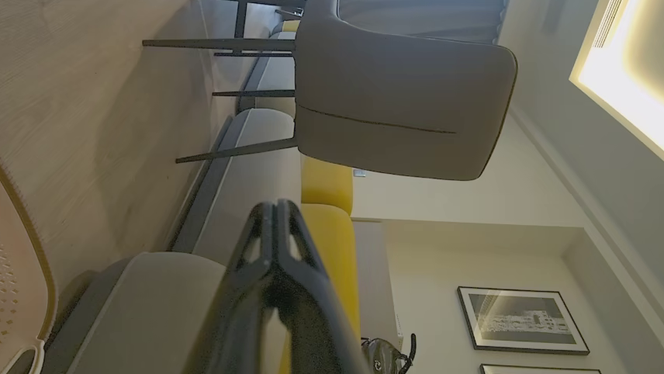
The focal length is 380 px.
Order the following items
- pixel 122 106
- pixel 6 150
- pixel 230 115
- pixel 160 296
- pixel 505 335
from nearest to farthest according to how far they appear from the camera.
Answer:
pixel 6 150, pixel 160 296, pixel 122 106, pixel 230 115, pixel 505 335

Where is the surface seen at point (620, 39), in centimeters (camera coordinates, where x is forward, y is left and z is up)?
(272.8, -197.9, 102.3)

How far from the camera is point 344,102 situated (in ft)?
3.33

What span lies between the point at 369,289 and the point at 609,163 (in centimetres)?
207.7

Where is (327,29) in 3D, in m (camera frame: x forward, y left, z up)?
(0.978, 0.012, 0.418)

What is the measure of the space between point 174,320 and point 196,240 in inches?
20.37

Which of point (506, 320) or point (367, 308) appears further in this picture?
point (506, 320)

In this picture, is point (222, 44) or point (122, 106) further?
point (222, 44)

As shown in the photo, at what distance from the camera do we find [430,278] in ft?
9.73

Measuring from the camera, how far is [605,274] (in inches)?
108.46

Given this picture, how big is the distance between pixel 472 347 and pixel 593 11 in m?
2.66

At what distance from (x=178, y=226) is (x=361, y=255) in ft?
5.08

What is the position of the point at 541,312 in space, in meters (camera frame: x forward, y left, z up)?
(2.840, -1.442, -0.864)

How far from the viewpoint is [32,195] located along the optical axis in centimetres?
57.8

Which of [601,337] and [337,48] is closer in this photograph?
[337,48]

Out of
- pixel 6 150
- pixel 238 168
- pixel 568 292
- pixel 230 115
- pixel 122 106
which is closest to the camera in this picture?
pixel 6 150

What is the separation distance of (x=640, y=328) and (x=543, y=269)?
716 millimetres

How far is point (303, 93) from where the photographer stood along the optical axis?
1024 millimetres

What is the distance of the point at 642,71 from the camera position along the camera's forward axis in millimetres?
2573

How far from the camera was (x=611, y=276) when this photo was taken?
2.69 meters

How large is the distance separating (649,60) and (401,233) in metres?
1.93

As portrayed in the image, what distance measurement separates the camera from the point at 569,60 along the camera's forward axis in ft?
10.95

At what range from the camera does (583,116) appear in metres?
3.24
